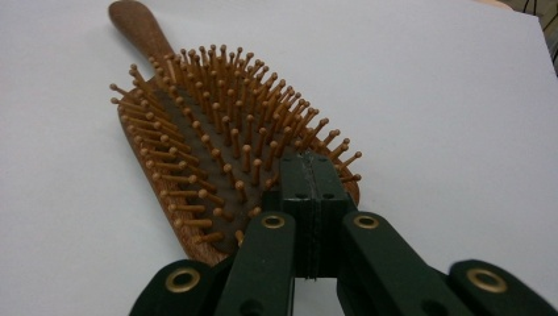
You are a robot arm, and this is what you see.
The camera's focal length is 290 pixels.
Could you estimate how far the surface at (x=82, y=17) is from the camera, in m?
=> roughly 0.235 meters
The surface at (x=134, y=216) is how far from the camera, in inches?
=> roughly 5.1 inches
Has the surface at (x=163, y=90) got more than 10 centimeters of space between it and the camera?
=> yes
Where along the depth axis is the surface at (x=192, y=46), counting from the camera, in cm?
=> roughly 22.1 centimeters
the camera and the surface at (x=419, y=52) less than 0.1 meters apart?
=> no
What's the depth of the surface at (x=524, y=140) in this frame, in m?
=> roughly 0.186 meters
